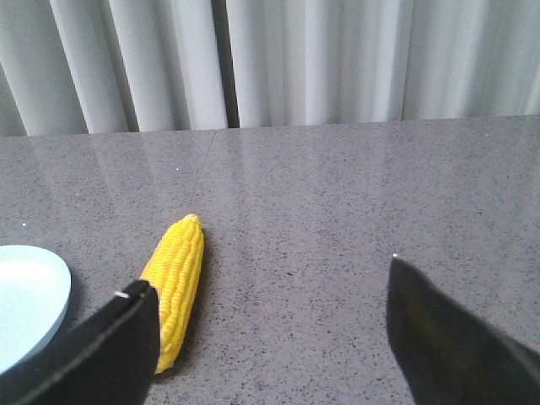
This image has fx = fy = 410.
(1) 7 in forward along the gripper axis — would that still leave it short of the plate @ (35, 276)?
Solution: Yes.
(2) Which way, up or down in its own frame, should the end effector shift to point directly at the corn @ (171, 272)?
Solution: Down.
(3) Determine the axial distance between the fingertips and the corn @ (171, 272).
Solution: Approximately 20.1 cm.
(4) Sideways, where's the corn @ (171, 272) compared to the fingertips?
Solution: 8.4 cm to the left.
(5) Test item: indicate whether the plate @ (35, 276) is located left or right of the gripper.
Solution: Left.
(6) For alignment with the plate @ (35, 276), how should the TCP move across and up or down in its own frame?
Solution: 23.2 cm to the left, 14.9 cm down.
